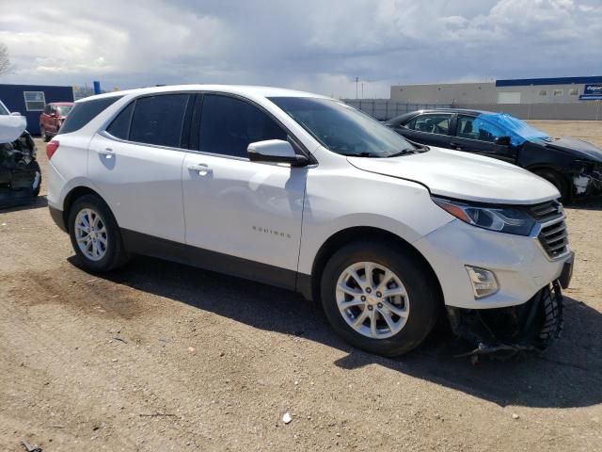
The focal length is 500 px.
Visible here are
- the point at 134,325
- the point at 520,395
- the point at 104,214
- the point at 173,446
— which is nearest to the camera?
the point at 173,446

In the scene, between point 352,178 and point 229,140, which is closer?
point 352,178

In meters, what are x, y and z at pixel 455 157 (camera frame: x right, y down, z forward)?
(1.29, -0.57, 4.15)

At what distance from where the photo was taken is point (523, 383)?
10.5 feet

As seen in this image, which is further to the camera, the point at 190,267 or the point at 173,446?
the point at 190,267

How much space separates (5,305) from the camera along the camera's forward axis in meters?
4.30

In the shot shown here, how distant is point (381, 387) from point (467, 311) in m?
0.74

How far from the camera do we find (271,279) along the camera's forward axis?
385 cm

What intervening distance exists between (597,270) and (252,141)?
385 cm

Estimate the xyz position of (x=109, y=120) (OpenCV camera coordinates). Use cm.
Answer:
(-185, -103, 483)

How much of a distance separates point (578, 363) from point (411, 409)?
1.37 meters

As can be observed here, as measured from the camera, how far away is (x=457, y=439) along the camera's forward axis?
8.77 ft

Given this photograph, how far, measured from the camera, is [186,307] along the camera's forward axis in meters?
4.31

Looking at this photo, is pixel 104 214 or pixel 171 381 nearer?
pixel 171 381

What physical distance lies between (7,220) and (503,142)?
8.00 meters

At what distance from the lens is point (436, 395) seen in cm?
305

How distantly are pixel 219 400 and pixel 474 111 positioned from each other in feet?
25.0

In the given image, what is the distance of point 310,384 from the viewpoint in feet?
10.4

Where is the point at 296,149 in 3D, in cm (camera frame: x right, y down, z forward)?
(-3, -57, 368)

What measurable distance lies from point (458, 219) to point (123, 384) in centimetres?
232

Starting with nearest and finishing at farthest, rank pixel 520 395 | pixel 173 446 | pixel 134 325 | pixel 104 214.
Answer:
1. pixel 173 446
2. pixel 520 395
3. pixel 134 325
4. pixel 104 214

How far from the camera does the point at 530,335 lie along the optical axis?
10.9 ft

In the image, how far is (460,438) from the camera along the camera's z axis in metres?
2.68
